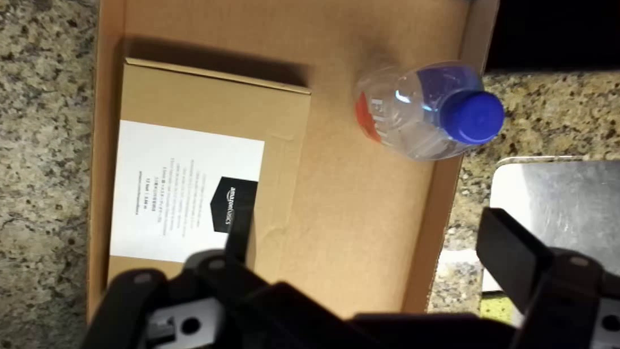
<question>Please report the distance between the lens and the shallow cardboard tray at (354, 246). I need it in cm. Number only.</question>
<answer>43.8</answer>
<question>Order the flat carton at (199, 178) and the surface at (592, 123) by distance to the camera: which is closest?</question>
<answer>flat carton at (199, 178)</answer>
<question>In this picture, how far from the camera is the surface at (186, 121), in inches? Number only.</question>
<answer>14.3</answer>
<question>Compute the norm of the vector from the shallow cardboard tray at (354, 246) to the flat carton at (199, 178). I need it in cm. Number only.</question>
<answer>17.6</answer>
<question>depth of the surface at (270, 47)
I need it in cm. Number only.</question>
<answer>38.4</answer>
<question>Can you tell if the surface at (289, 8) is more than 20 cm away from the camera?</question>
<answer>Yep.</answer>
